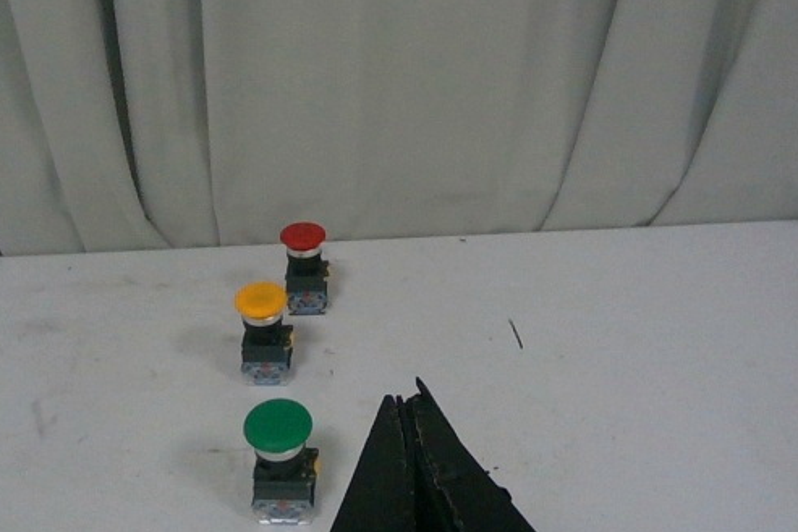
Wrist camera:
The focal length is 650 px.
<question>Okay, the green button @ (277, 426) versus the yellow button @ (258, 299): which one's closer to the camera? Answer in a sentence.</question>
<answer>From the camera's viewpoint, the closer of the green button @ (277, 426) and the yellow button @ (258, 299) is the green button.</answer>
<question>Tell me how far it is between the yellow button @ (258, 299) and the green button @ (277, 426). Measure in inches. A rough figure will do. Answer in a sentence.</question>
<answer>The distance from the yellow button @ (258, 299) to the green button @ (277, 426) is 5 inches.</answer>
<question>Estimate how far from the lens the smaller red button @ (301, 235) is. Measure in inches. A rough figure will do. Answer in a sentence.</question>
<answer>From where the picture was taken, the smaller red button @ (301, 235) is about 21 inches away.</answer>
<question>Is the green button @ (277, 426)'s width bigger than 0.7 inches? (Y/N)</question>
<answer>Y</answer>
